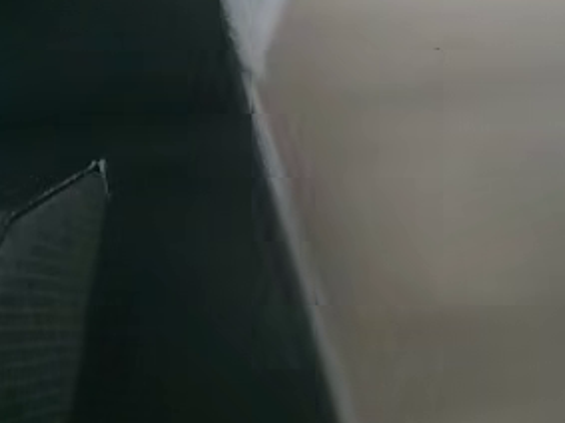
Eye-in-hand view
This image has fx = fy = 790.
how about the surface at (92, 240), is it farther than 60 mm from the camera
Yep
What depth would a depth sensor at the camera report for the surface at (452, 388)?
Approximately 131 mm.
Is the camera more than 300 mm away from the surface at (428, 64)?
Nope
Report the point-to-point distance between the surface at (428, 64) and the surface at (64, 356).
It's about 114 mm.
